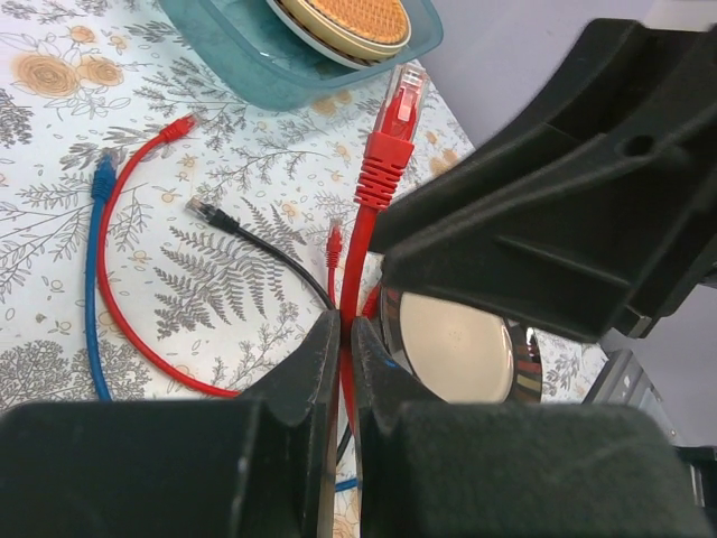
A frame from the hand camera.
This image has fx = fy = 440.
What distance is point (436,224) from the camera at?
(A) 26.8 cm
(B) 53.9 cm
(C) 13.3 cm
C

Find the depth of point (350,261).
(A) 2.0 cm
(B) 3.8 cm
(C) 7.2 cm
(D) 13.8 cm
D

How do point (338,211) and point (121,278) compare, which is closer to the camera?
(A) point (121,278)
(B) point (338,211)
A

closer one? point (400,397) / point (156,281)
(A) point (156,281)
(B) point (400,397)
B

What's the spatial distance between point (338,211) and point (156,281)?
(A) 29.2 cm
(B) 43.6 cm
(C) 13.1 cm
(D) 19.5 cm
D

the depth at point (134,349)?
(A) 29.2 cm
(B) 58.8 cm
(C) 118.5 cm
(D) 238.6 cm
A

